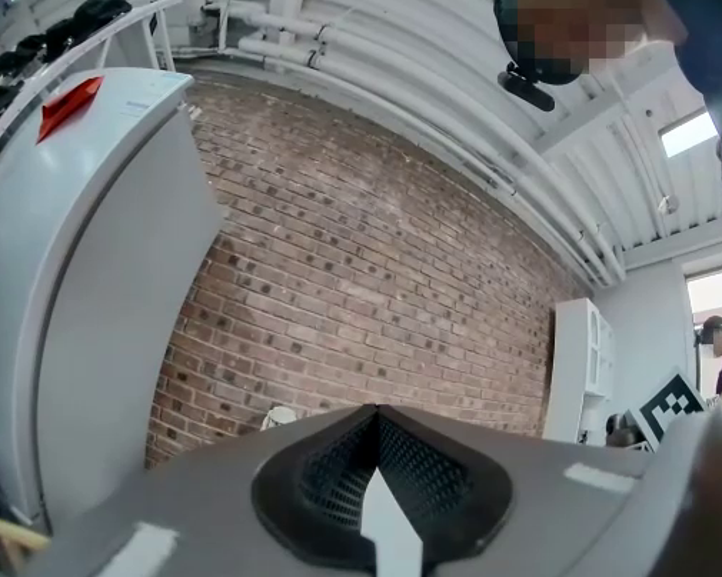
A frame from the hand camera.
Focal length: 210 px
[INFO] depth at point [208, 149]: 80.8 cm
